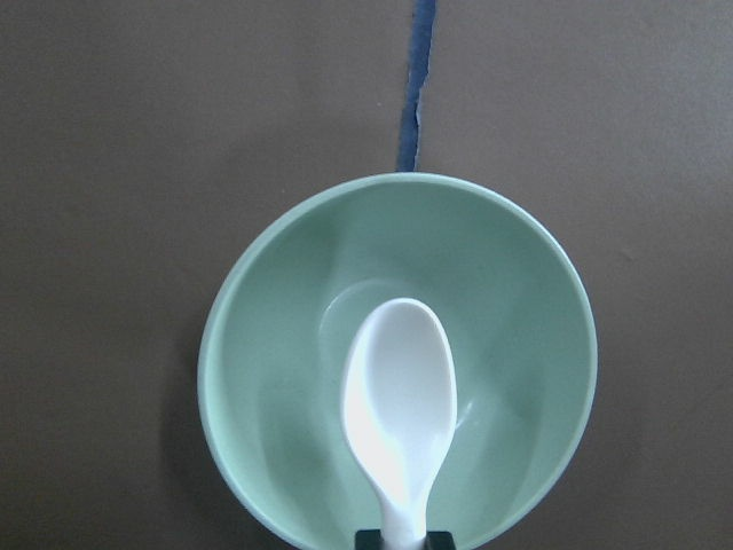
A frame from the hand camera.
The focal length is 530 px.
The scoop seen at column 400, row 401 — depth (cm)? Answer in JSON. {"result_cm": 17.1}
In this photo, does the surface at column 75, row 105 lie less than 40 centimetres from the point the shot was taken from? Answer in JSON. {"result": true}
How far from the scoop seen at column 400, row 401 is the surface at column 147, row 143 (cm)? Answer in JSON. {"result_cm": 14.1}
